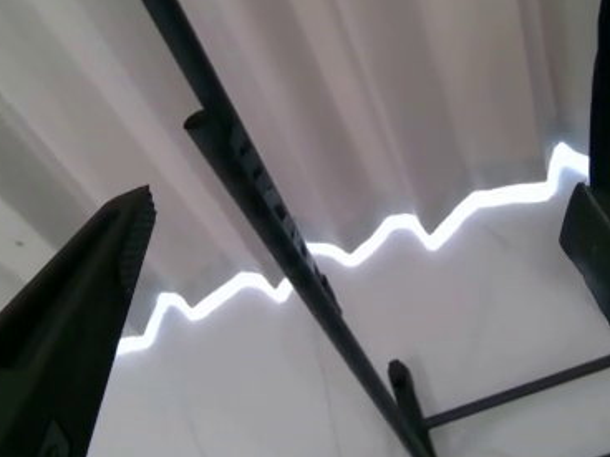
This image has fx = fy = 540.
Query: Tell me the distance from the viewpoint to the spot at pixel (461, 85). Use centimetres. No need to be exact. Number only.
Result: 102
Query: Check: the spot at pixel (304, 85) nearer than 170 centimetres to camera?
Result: Yes
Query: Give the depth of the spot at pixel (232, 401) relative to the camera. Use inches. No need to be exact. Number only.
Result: 42
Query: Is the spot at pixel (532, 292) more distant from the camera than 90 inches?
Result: No
